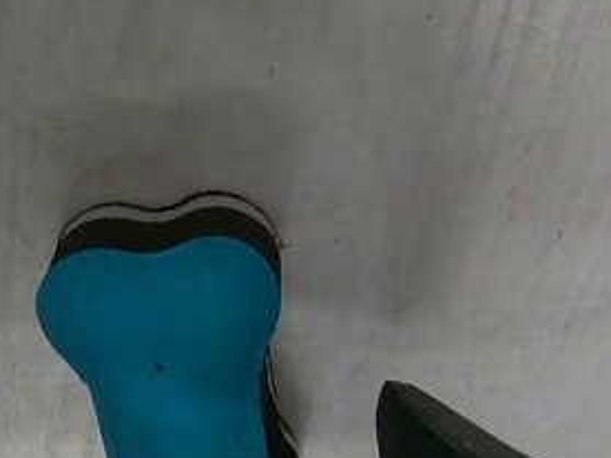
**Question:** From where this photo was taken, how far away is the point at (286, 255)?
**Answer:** around 15.8 centimeters

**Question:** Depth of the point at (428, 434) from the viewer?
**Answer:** around 12.1 centimeters

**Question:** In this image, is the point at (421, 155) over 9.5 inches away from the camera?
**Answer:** no

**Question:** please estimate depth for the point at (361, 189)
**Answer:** around 15.4 centimeters

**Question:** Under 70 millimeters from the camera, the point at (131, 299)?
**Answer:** no

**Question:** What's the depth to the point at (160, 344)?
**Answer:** around 13.9 centimeters

